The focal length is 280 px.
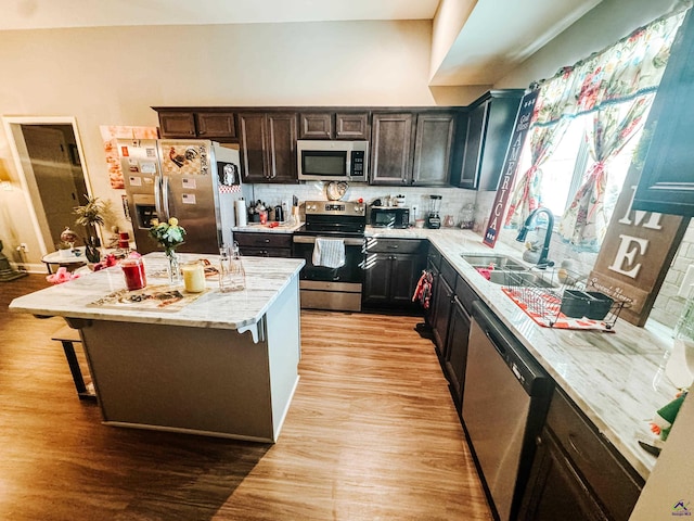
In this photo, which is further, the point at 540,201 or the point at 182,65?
the point at 182,65

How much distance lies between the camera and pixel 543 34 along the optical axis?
6.72ft

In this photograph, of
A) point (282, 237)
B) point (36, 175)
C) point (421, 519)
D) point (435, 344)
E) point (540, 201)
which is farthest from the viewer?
point (36, 175)

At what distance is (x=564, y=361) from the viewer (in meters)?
0.99

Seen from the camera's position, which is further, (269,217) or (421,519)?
(269,217)

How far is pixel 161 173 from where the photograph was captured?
3.04 metres

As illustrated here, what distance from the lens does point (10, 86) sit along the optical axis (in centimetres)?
370

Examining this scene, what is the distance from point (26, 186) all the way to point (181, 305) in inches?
189

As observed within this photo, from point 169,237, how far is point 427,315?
2403mm

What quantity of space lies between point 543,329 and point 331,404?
145 centimetres

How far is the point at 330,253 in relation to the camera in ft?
10.2

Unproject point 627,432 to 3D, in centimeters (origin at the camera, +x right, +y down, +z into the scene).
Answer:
(71, 44, 71)

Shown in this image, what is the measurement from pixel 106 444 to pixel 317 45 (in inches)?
162

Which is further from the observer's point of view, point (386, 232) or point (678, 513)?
point (386, 232)

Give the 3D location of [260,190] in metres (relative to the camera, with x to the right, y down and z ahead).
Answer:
(-1.16, -0.94, 3.78)

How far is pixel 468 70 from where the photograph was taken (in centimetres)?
280

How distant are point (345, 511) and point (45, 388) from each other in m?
2.39

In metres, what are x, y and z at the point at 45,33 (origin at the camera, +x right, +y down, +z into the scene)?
(-3.79, -2.85, 3.53)

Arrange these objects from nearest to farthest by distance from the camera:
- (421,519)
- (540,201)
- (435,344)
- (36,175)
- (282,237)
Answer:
(421,519), (540,201), (435,344), (282,237), (36,175)

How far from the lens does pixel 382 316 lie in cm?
331

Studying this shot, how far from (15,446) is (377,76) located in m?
4.34

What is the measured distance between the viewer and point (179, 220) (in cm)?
312

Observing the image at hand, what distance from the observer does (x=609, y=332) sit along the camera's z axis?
1173mm
